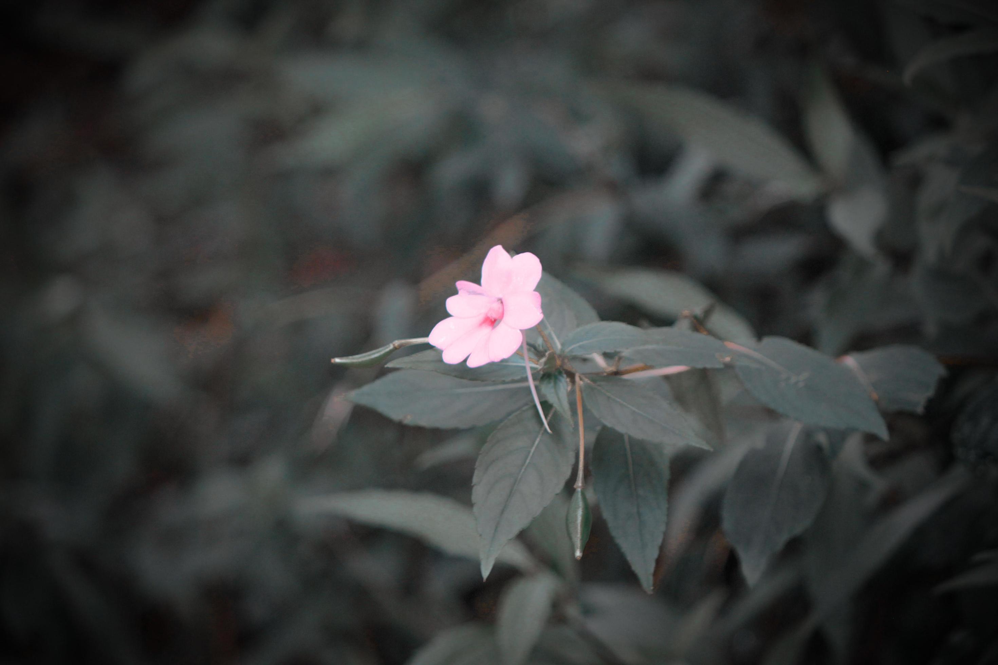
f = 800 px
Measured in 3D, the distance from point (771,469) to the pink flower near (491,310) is 0.133 m.
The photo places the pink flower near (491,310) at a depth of 0.229 m.
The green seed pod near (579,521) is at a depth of 0.226 m.
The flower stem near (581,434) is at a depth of 0.228 m.
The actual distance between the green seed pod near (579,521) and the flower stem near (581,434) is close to 0.025 m.
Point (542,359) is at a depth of 0.243 m.
